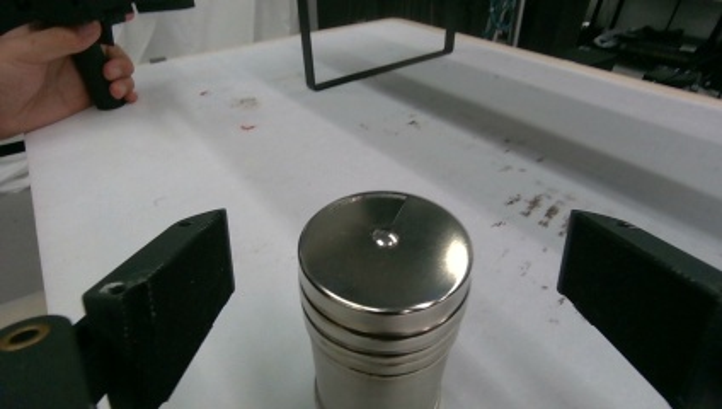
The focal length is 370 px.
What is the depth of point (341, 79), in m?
0.38
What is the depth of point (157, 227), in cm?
20.9
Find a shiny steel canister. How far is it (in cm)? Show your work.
Position in the image: (383, 244)
Opposite edges: (302, 300), (464, 300)
Apparent size = 464 - 302 = 162 px
Actual size ~ 3.6 cm
Depth = focal length * actual size / apparent size = 370 * 3.6 / 162 = 8.2 cm
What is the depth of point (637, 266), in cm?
7.4
